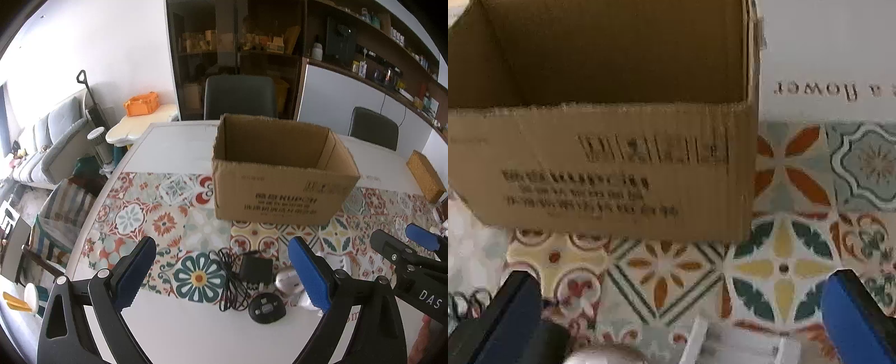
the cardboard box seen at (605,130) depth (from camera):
220 millimeters.
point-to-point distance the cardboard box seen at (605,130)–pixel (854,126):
263 millimeters.
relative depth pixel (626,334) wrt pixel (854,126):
-83 millimeters.
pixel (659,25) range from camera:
325 millimeters.
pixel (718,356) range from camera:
268 millimeters.
